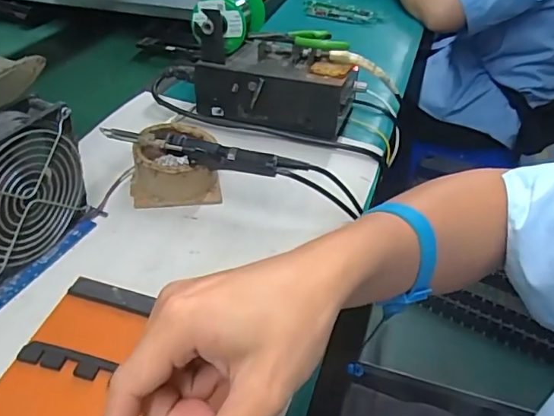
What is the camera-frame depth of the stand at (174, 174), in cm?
52.3
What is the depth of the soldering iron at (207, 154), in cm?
48.7
